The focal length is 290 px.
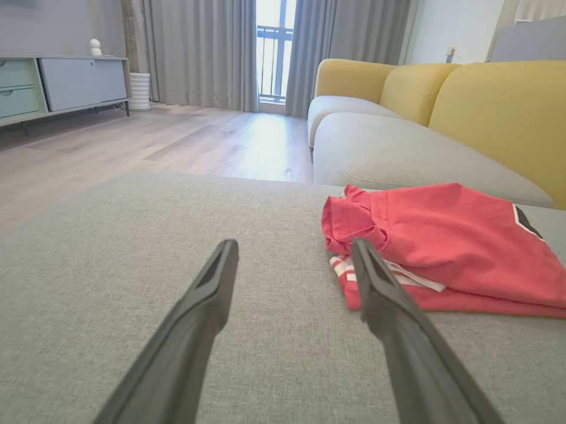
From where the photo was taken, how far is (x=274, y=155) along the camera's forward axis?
2.003 m

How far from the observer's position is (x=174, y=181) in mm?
452

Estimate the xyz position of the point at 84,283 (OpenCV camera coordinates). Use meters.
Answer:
(-0.161, 0.058, 0.233)

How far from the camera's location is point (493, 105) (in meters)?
1.037

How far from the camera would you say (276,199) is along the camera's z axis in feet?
1.323

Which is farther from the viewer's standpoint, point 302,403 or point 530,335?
point 530,335

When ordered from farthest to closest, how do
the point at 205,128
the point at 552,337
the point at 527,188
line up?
the point at 205,128 > the point at 527,188 > the point at 552,337

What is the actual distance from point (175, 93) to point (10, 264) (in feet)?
12.666

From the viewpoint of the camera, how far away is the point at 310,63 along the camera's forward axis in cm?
339.6

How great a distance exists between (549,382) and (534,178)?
0.842 meters

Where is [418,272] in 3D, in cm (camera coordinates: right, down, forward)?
(11.4, 5.1, 23.5)

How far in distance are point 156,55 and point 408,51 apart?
2.842 metres

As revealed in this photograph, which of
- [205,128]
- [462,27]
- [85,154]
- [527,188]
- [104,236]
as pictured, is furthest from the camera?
[205,128]

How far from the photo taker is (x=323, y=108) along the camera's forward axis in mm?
1859

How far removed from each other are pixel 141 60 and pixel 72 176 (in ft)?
7.738

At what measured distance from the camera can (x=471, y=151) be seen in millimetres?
976

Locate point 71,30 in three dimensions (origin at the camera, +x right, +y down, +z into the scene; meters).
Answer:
(-1.729, -1.488, 2.375)

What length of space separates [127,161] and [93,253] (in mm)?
1544

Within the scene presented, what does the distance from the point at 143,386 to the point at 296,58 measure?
3803 millimetres

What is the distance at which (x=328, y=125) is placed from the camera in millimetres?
1317

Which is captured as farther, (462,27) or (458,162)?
(462,27)

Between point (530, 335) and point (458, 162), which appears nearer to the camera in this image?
point (530, 335)

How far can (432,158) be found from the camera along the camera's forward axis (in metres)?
0.771
